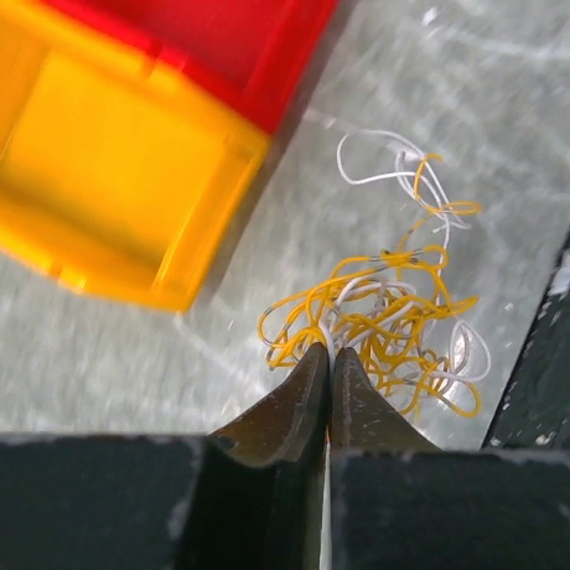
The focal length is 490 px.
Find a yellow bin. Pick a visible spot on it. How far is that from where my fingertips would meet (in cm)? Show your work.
Where the fingertips would meet: pixel (335, 358), depth: about 14.9 cm
Yellow bin: pixel (107, 172), depth: about 32.1 cm
Ahead = object depth - fingertip depth = 32.1 - 14.9 = 17.2 cm
Right of the fingertips: about -16.0 cm
Down from the fingertips: about -10.3 cm
Distance = sqrt(ahead^2 + right^2 + down^2) = sqrt(17.2^2 + (-16.0)^2 + (-10.3)^2) = 25.7 cm
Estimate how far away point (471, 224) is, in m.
0.316
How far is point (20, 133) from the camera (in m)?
0.321
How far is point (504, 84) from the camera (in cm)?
30.9
